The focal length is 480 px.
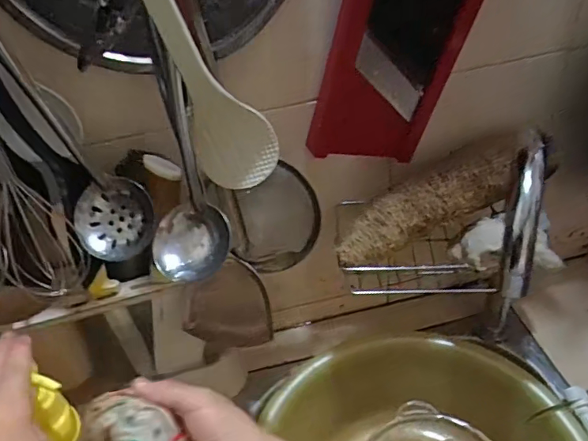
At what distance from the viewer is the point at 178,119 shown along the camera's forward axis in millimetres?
361

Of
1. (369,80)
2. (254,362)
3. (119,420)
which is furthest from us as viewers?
(254,362)

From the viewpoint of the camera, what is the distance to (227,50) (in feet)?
1.36

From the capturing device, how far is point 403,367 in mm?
655

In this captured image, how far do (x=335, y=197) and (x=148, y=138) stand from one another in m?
0.22

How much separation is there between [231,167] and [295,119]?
14.2 centimetres

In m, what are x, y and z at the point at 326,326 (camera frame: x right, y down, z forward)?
(0.047, 0.154, 0.695)

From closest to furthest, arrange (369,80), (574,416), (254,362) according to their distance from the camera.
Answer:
(369,80), (574,416), (254,362)

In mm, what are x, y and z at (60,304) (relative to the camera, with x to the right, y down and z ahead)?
(-230, 83, 473)

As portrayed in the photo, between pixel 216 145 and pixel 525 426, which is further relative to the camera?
pixel 525 426

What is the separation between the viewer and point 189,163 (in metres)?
0.38

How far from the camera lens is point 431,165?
0.52 m

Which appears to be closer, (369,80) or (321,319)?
(369,80)

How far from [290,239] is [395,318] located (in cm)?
21.0

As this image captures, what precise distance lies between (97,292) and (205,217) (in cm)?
16.2

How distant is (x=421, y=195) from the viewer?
48.7cm

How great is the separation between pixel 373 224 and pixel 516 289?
164 millimetres

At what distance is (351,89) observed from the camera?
45.0 cm

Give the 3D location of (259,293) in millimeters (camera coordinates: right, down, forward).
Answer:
(-33, 71, 465)

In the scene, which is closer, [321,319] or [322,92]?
[322,92]

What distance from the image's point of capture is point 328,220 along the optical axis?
1.876 ft

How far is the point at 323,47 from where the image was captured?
45.9 centimetres

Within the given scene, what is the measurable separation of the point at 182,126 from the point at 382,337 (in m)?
0.44
